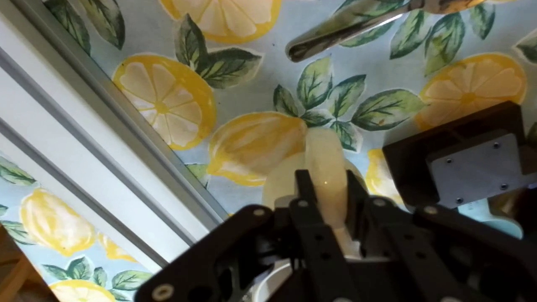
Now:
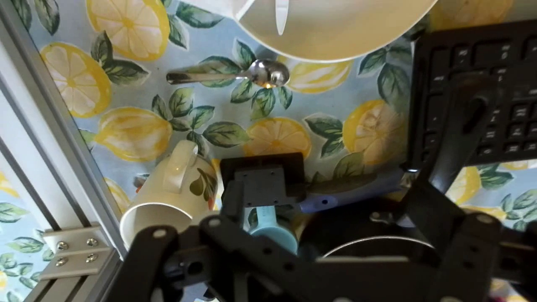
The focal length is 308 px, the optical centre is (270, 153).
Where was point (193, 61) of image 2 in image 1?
[325, 13]
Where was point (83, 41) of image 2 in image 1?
[162, 43]
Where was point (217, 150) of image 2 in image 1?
[375, 137]
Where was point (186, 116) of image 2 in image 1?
[324, 103]
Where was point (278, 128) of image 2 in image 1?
[470, 75]
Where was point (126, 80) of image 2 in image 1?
[233, 78]
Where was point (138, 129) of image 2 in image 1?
[260, 141]
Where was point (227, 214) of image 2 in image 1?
on the gripper
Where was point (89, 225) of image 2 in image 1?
hidden
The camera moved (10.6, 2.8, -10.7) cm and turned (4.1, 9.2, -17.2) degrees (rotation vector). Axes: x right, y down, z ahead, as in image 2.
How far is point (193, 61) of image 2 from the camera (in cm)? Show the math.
In image 1: (325, 13)
Lens distortion: small
Without the rotation = (325, 13) rotated by (-4.1, -9.2, 17.2) degrees = (308, 56)
Shift in x = 308 - 193 = 115 px
Pixels from centre = 308 - 270 = 38 px
Depth = (focal length * move right - pixels from centre * move ahead) / shift = (308 * 10.6 - 38 * (-10.7)) / 115 = (3264.8 - (-406.6)) / 115 = 3671.4 / 115 = 31.9 cm
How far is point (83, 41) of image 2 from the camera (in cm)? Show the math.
In image 1: (162, 43)
Lens distortion: small
Without the rotation = (162, 43) rotated by (-4.1, -9.2, 17.2) degrees = (144, 26)
Shift in x = 144 - 83 = 61 px
Pixels from centre = 144 - 270 = -126 px
Depth = (focal length * move right - pixels from centre * move ahead) / shift = (308 * 10.6 - (-126) * (-10.7)) / 61 = (3264.8 - 1348.2) / 61 = 1916.6 / 61 = 31.4 cm
